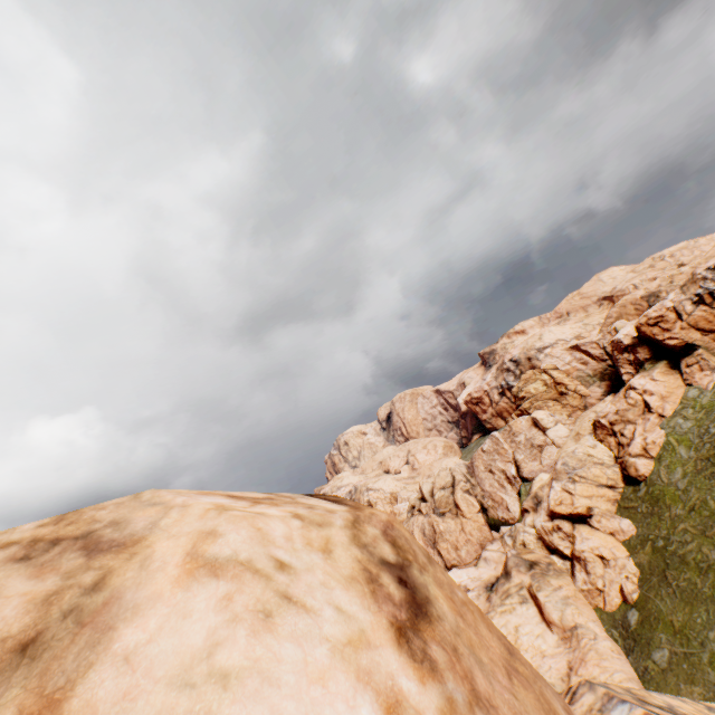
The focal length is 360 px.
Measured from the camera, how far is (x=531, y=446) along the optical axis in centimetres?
3762

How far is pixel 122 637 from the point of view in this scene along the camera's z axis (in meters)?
1.32

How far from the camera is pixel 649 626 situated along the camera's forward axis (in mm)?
19922

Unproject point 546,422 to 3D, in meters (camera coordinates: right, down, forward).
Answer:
(19.60, 6.76, 37.00)

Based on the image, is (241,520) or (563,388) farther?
(563,388)

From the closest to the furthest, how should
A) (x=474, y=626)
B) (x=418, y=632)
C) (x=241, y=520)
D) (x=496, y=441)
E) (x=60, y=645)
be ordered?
(x=60, y=645) < (x=418, y=632) < (x=241, y=520) < (x=474, y=626) < (x=496, y=441)

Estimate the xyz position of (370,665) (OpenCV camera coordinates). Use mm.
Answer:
(52, 1238, 1438)

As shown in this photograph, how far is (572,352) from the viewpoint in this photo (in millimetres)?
40906

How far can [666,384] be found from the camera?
2859 centimetres

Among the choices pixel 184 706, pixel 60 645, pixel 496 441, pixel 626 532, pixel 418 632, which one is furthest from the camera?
pixel 496 441

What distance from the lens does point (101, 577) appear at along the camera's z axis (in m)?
1.55

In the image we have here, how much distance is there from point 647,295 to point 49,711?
46206mm

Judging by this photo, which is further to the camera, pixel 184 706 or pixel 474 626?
pixel 474 626

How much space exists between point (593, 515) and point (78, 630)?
111 ft

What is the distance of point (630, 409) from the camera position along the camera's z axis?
97.8ft

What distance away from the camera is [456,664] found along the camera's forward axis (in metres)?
1.65

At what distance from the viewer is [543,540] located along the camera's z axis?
2941cm

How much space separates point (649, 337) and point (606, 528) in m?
16.5

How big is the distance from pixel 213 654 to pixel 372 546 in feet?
3.77

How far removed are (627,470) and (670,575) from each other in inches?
323

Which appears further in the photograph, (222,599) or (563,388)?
(563,388)

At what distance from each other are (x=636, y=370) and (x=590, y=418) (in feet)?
19.0

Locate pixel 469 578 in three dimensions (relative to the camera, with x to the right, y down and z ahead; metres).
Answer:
(9.84, 19.34, 31.34)
